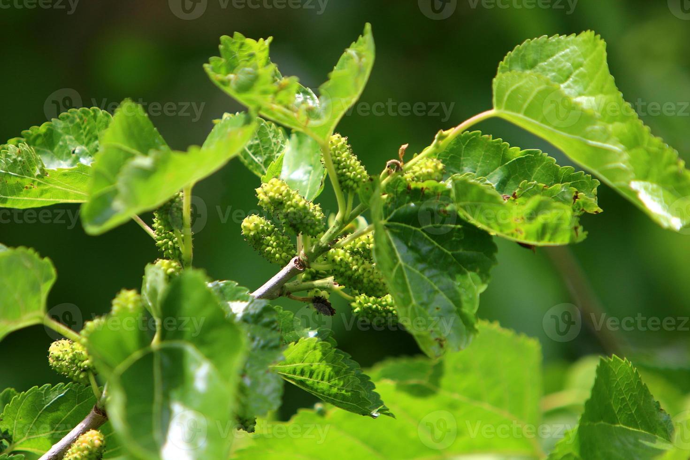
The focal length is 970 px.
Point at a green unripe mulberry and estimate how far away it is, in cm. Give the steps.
Pixel: (169, 227)
Edges: (168, 258), (175, 195)
Span in pixels = √((175 − 168)² + (258 − 195)²) = 63 px
True span ≈ 2.1 cm
Distance from the camera = focal length × true span / span in pixels = 970 × 2.1 / 63 = 32.3 cm
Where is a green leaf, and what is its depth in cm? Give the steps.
Pixel: (431, 265)
Edges: (403, 184), (457, 349)
Span in pixels = √((457 − 403)² + (349 − 184)²) = 174 px
True span ≈ 5.5 cm
Distance from the camera = focal length × true span / span in pixels = 970 × 5.5 / 174 = 30.7 cm
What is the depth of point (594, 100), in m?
0.307
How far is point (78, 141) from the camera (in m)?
0.350
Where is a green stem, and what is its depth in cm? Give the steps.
Pixel: (187, 226)
Edges: (186, 267), (187, 185)
Span in pixels = √((187 − 186)² + (267 − 185)²) = 82 px
True span ≈ 2.7 cm
Distance from the camera = focal length × true span / span in pixels = 970 × 2.7 / 82 = 31.9 cm
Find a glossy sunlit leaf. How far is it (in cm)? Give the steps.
Pixel: (515, 189)
Edges: (428, 150), (600, 211)
Span in pixels = √((600 − 428)² + (211 − 150)²) = 182 px
True span ≈ 6.0 cm
Distance from the camera = focal length × true span / span in pixels = 970 × 6.0 / 182 = 32.0 cm
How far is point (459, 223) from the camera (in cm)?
31.3
